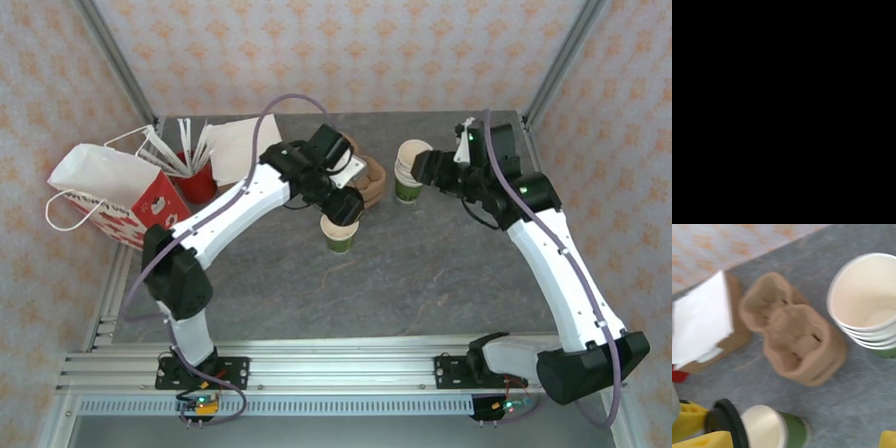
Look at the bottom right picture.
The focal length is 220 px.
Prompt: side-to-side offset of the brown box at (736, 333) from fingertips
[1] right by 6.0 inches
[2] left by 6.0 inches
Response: 2

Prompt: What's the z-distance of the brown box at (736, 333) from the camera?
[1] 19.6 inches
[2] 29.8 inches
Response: 1

